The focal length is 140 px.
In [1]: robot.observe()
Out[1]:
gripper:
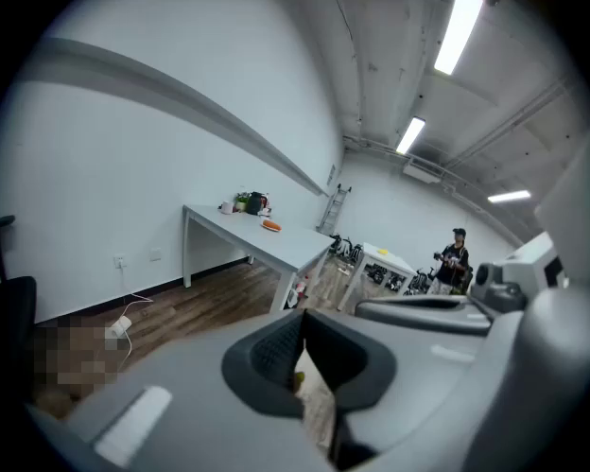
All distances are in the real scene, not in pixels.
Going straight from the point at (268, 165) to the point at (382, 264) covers 1.7 m.
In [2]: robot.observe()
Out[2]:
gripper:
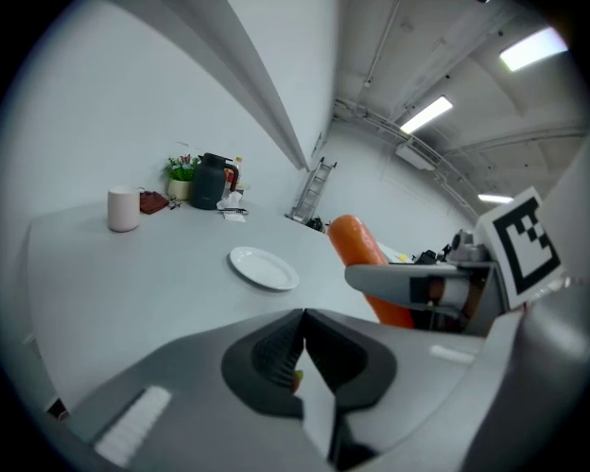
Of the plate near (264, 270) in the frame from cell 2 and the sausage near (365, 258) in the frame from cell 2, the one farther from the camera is the plate.
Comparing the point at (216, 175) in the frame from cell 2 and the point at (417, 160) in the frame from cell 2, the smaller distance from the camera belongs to the point at (216, 175) in the frame from cell 2.
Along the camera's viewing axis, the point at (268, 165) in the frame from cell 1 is 1.6 m out.
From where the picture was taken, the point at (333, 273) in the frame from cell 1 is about 2.4 m away.
